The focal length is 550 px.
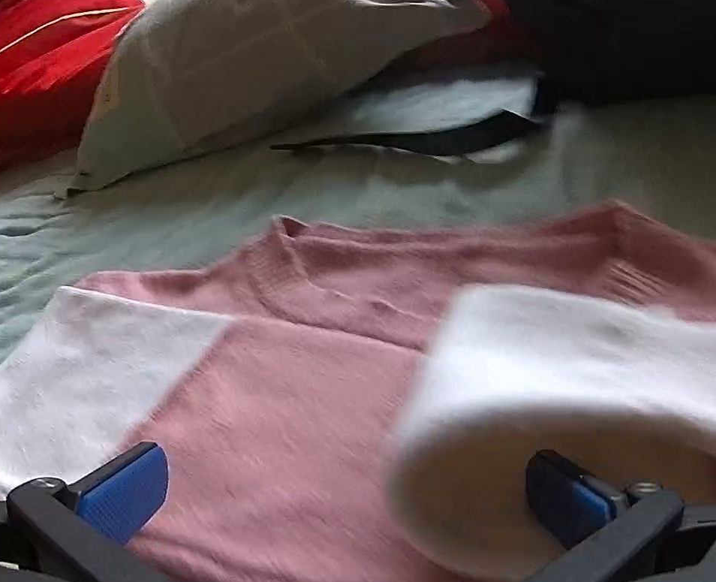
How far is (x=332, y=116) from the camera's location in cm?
47.9

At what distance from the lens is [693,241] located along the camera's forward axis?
215 mm

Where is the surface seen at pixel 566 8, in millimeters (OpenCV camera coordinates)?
(141, -193, 326)

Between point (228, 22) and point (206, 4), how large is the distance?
0.175 feet

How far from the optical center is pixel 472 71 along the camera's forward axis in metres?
0.501

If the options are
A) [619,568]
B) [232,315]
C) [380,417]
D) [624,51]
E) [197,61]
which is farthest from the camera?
[197,61]

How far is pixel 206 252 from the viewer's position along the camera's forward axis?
0.352m

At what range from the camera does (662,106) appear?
360 millimetres

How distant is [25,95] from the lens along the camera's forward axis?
699mm

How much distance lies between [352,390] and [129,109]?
1.452 ft

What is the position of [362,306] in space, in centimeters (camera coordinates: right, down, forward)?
(0.2, 0.7, 24.8)

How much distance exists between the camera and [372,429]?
191 mm

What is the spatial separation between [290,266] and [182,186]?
0.232 metres

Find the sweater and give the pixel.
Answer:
(443, 347)

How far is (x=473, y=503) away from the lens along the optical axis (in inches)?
4.75

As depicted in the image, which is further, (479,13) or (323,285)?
(479,13)

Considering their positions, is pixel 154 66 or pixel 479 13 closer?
pixel 479 13

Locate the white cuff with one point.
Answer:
(586, 377)

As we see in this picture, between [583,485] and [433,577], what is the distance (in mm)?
50
